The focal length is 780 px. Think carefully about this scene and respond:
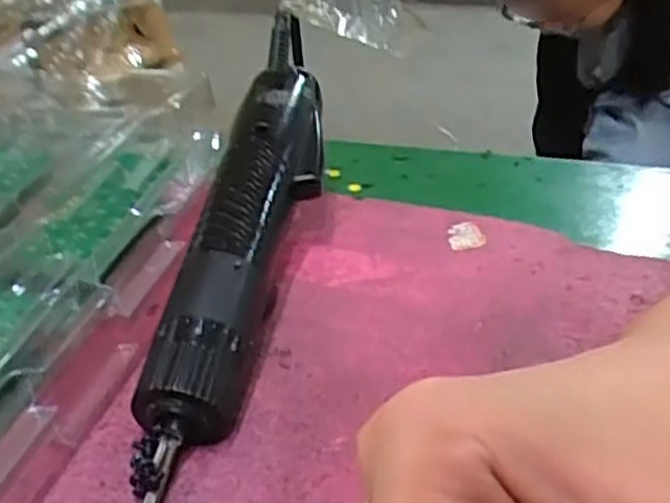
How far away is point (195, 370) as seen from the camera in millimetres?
251

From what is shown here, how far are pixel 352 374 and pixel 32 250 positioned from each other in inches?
5.71

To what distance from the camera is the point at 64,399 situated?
10.66 inches

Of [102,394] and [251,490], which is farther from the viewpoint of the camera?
[102,394]

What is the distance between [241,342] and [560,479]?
0.158 meters

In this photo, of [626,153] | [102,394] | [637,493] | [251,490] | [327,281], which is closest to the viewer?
[637,493]

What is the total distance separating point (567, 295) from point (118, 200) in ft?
0.652

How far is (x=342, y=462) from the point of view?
24.6 centimetres

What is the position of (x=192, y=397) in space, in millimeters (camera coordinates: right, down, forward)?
(-45, 47, 246)

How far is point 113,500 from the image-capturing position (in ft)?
0.783

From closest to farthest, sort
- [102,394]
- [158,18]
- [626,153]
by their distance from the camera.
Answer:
[102,394] < [626,153] < [158,18]

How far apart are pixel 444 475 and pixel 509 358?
0.165 m

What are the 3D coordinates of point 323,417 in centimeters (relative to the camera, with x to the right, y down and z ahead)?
(-0.4, 5.6, 26.3)

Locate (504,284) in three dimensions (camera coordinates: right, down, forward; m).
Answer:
(0.069, 0.014, 0.319)

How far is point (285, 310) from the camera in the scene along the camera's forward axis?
0.313 meters

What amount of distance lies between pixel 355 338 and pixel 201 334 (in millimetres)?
66

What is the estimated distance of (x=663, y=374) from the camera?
0.144m

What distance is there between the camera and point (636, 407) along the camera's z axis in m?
0.138

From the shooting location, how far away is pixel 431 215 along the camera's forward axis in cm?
36.7

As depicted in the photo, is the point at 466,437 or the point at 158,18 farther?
the point at 158,18

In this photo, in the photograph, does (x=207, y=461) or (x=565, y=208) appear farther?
(x=565, y=208)

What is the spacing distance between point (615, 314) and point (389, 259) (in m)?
0.095

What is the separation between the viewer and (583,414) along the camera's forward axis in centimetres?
13.5
